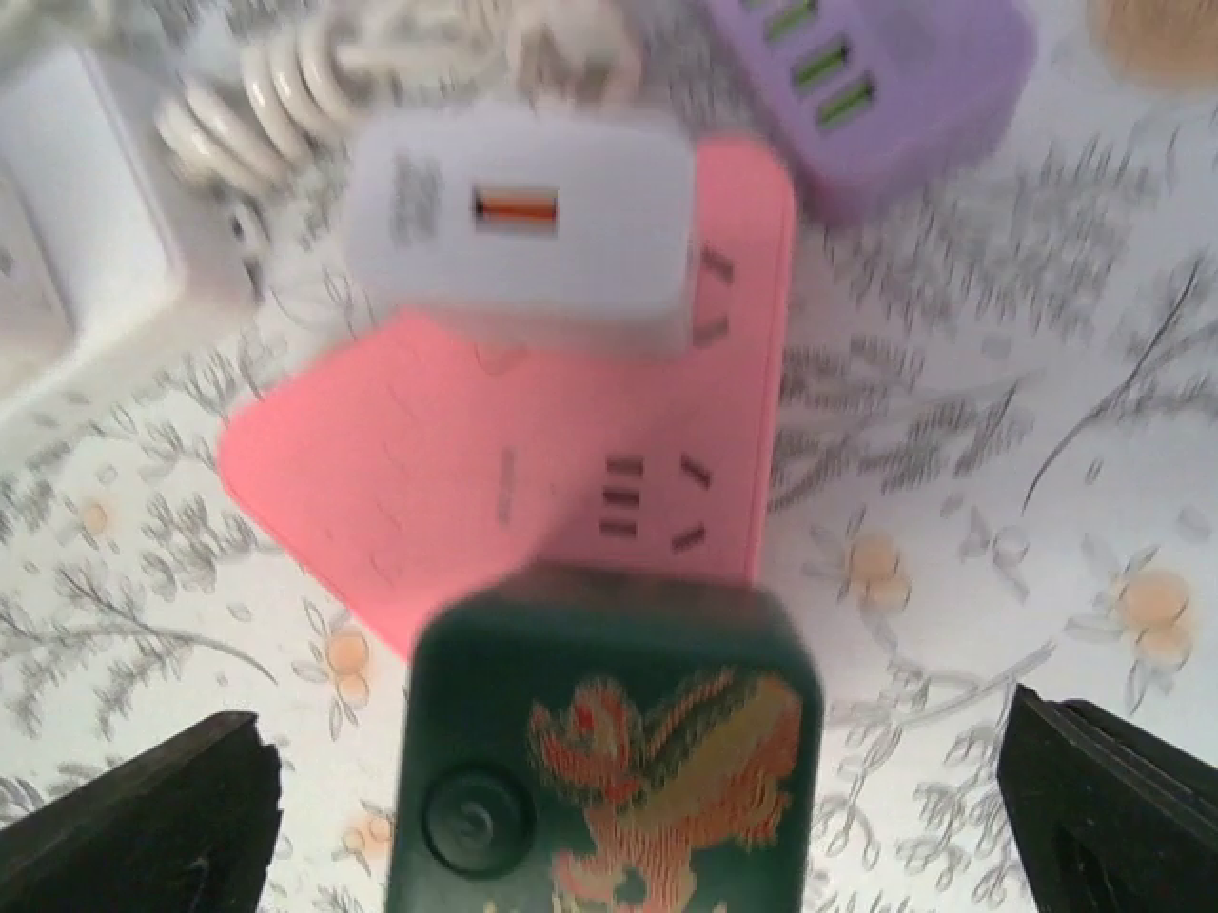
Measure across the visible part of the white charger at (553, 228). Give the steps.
True size ≈ 5.0 cm
Endpoints: (346, 215), (691, 237)
Size in the image = √((691 − 346)² + (237 − 215)²) = 346 px
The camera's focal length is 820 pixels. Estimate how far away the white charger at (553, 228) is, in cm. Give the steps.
Depth = focal length × true size ÷ size in the image = 820 × 5.0 ÷ 346 = 11.8 cm
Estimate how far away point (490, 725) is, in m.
0.098
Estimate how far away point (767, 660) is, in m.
0.094
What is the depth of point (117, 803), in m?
0.075
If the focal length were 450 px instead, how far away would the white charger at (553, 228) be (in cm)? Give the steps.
Depth = focal length × true size ÷ size in the image = 450 × 5.0 ÷ 346 = 6.5 cm
